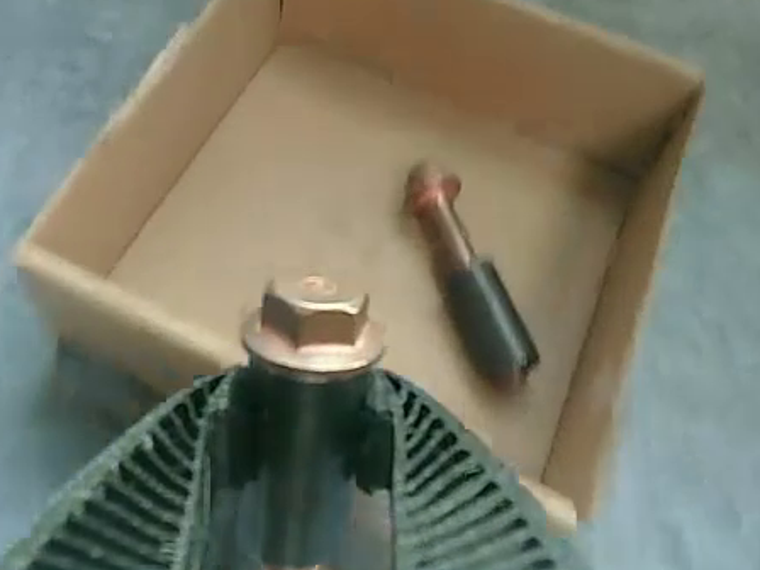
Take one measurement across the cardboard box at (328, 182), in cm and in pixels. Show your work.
Real size ≈ 15.7 cm
Opposite edges: (113, 118), (649, 279)
Size in pixels = √((649 − 113)² + (279 − 118)²) = 560 px
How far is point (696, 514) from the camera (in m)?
0.221
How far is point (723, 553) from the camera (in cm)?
21.6
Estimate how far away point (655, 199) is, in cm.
23.9
